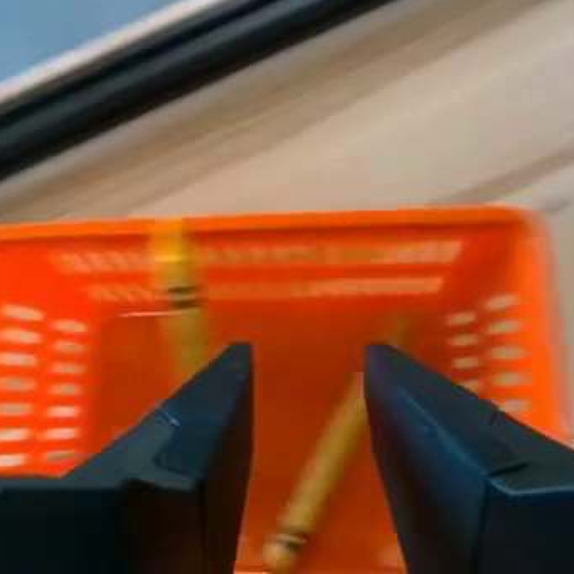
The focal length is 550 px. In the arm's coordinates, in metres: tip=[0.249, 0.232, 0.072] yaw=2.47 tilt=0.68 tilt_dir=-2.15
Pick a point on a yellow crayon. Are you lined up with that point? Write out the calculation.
Yellow crayon: at (318, 470)
Where the gripper would land, going straight down: (315, 406)
Offset right in the picture ≈ 0.001 m
Offset up in the picture ≈ -0.020 m
Picture right, in the arm's axes = (cos(yaw), sin(yaw)) = (cos(2.47), sin(2.47)) = (-0.783, 0.622)
Picture up, in the arm's axes = (-sin(yaw), cos(yaw)) = (-0.622, -0.783)
Move = offset right · picture right + offset up · picture up = 0.001 · (-0.783, 0.622) + (-0.020) · (-0.622, -0.783) = (0.012, 0.016) m
New position = tip + move = (0.249, 0.232) + (0.012, 0.016) = (0.261, 0.248) m
Distance to move = √(0.012² + 0.016²) = 0.02000 m
Lined up (within 0.02 m)? 0.02000 ≥ 0.02, so no
